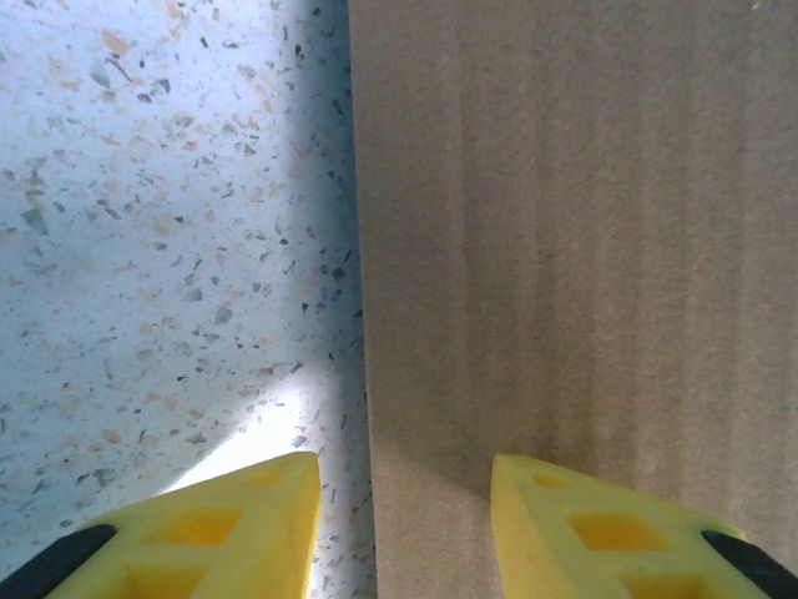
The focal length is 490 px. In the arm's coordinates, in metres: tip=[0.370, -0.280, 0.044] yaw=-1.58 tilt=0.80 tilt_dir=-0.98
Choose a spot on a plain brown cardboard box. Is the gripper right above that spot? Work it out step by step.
Plain brown cardboard box: at (577, 167)
Going straight down, the gripper lands at: (360, 454)
Offset right in the picture ≈ 0.028 m
Offset up in the picture ≈ 0.060 m
Picture right, in the arm's axes = (cos(yaw), sin(yaw)) = (cos(-1.58), sin(-1.58)) = (-0.009, -1.000)
Picture up, in the arm's axes = (-sin(yaw), cos(yaw)) = (1.000, -0.009)
Move = offset right × picture right + offset up × picture up = 0.028 × (-0.009, -1.000) + 0.060 × (1.000, -0.009) = (0.060, -0.029) m
Goal = tip + move = (0.370, -0.280) + (0.060, -0.029) = (0.430, -0.309) m
Distance to move = √(0.060² + (-0.029)²) = 0.067 m
Lined up (within 0.02 m)? 0.067 ≥ 0.02, so no
